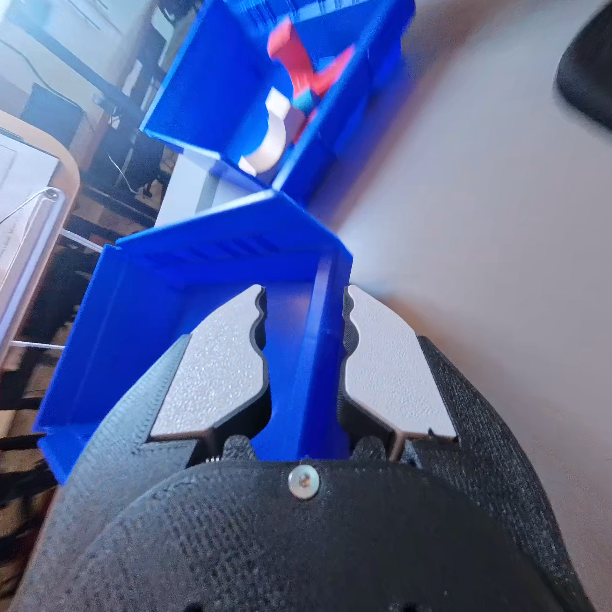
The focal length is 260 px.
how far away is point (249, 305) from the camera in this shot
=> Approx. 109 millimetres
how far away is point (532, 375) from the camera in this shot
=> Approx. 142 millimetres
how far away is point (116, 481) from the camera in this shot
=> Approx. 53 millimetres
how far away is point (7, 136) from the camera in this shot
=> Approx. 279 millimetres
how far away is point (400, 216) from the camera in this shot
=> Approx. 213 millimetres
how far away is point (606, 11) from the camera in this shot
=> Approx. 152 millimetres
